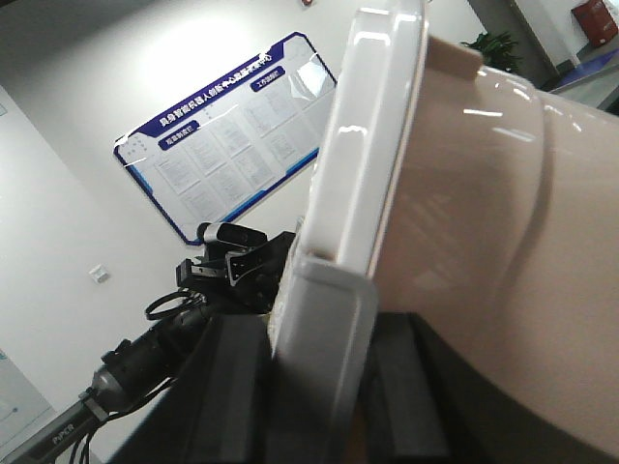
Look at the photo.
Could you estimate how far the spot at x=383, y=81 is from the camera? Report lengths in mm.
100 mm

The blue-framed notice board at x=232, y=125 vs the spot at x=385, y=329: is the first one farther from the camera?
yes

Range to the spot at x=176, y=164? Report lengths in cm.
307.8 cm

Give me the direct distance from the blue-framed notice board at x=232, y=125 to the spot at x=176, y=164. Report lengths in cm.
46.1 cm

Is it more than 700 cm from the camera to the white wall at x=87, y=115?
no

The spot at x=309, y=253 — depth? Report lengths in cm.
9.2 cm

